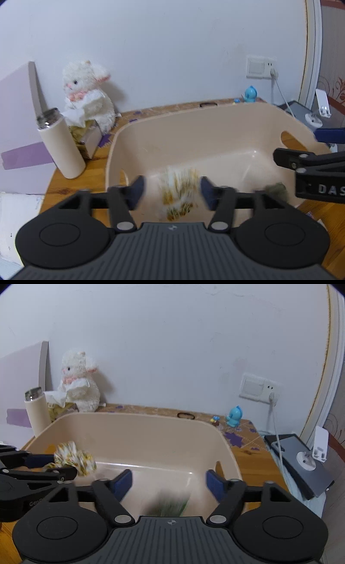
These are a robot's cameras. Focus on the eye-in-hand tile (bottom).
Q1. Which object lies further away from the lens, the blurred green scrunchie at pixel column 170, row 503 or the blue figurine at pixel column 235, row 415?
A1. The blue figurine.

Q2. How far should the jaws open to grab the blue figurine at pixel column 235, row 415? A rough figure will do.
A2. 2 in.

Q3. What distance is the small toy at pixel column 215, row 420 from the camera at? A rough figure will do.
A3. 21 in.

